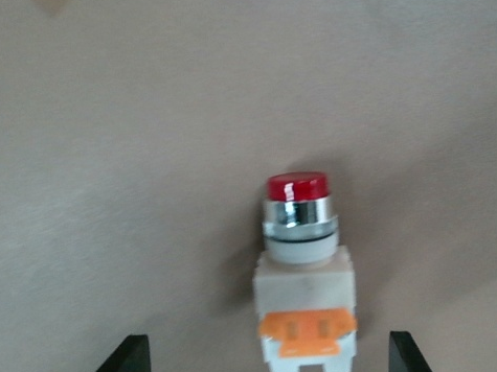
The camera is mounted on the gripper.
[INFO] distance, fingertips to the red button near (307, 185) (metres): 0.07
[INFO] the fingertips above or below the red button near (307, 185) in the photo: below
